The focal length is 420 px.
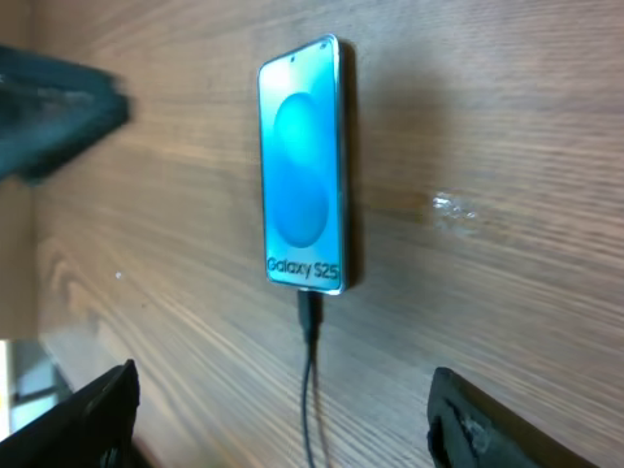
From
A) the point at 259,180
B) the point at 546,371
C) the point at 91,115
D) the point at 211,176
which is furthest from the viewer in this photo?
the point at 211,176

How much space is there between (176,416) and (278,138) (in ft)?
1.007

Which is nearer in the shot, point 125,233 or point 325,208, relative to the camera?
point 325,208

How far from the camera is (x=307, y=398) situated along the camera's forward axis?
27.9 cm

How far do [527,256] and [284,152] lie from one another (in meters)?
0.148

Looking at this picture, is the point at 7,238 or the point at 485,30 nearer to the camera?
the point at 485,30

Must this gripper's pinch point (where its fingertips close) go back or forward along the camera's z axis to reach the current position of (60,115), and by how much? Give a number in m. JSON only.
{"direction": "forward", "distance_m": 0.060}

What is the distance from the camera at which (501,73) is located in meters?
0.183

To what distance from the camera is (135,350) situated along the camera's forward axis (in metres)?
0.466

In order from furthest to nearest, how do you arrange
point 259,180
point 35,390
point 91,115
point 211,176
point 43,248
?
point 35,390
point 43,248
point 211,176
point 259,180
point 91,115

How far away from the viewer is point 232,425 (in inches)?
13.51

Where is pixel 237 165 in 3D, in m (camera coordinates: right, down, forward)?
(-0.056, -0.051, 0.311)

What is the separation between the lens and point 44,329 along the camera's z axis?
751 mm

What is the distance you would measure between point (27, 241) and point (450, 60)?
827mm

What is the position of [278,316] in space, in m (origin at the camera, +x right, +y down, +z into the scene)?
(-0.023, 0.057, 0.292)

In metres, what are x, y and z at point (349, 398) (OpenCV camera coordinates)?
(0.022, 0.099, 0.255)

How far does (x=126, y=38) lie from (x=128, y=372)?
0.438 meters

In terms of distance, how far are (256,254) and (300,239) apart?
56mm

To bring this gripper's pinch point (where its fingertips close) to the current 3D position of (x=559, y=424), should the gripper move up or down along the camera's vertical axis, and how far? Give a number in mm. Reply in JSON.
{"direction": "down", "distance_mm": 43}

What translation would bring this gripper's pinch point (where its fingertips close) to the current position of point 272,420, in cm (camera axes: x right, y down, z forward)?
(-2.3, 10.2, 21.3)

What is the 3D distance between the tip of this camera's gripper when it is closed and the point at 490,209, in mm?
135

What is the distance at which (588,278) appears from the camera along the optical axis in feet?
0.550

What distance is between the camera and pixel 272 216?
27.7cm

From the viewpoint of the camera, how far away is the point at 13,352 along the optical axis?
73.11 inches

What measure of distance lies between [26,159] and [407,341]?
193 mm

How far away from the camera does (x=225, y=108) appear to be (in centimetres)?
31.6

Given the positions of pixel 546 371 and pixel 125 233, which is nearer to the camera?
pixel 546 371
